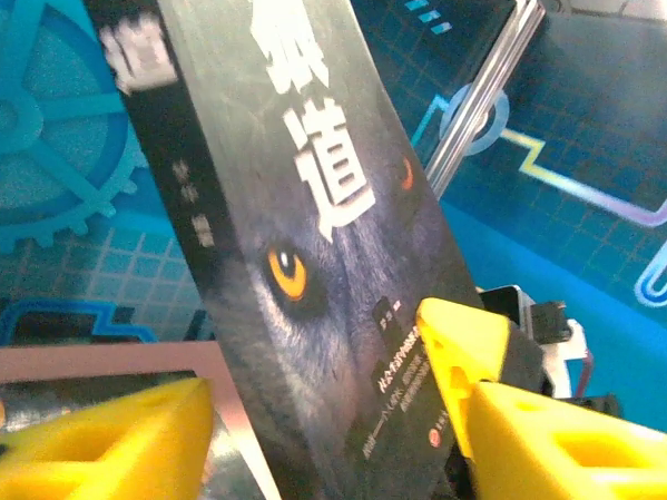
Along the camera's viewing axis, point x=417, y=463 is 6.0 inches out.
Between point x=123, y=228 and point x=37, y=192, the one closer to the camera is point x=37, y=192.
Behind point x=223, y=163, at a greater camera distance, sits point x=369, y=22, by 17.9 inches.
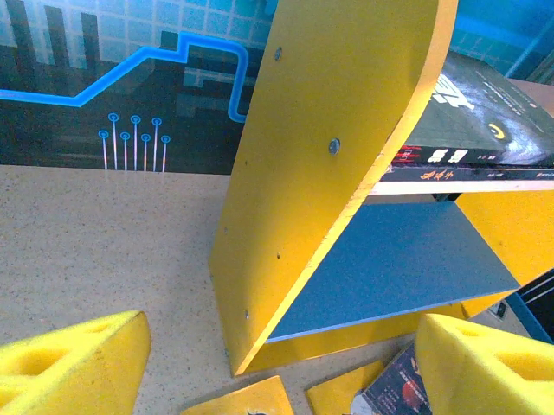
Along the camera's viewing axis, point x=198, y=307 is 21.3 inches out.
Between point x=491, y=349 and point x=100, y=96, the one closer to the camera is point x=491, y=349.
